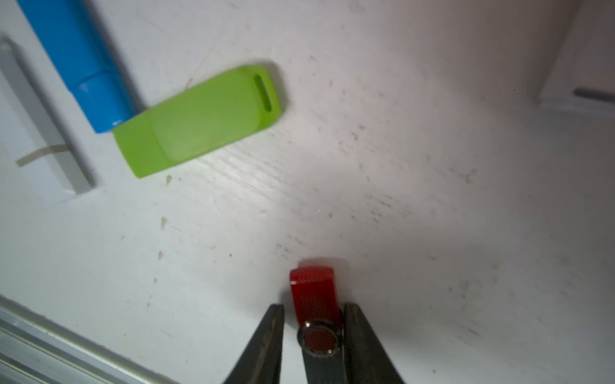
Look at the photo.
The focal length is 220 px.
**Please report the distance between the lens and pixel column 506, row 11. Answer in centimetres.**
6.0cm

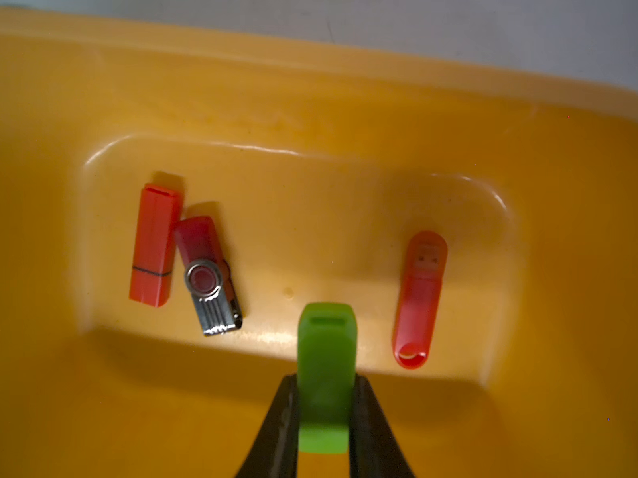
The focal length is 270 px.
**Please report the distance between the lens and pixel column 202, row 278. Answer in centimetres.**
12.7cm

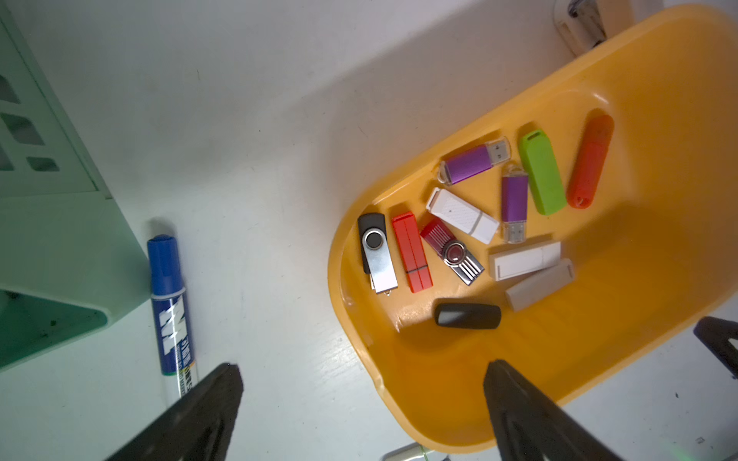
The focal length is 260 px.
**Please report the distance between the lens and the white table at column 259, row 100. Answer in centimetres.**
16.2cm

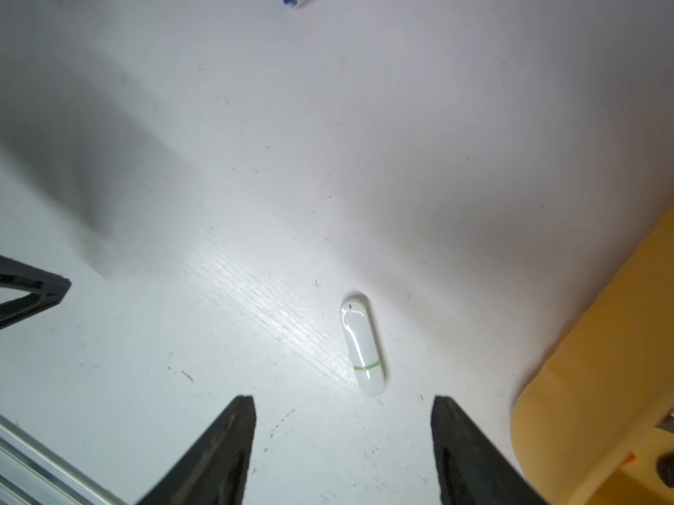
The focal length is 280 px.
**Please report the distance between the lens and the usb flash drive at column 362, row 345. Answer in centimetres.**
16.7cm

